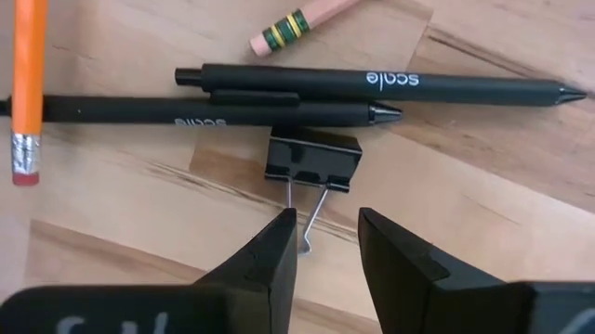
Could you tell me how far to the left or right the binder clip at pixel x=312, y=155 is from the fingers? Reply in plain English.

Around 0.007 m to the left.

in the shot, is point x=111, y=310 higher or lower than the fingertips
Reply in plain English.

In the shot, point x=111, y=310 appears lower than the fingertips.

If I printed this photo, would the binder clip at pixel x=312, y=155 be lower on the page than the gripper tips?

No.

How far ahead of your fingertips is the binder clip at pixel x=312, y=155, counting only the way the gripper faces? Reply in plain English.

0.007 m in the pointing direction.

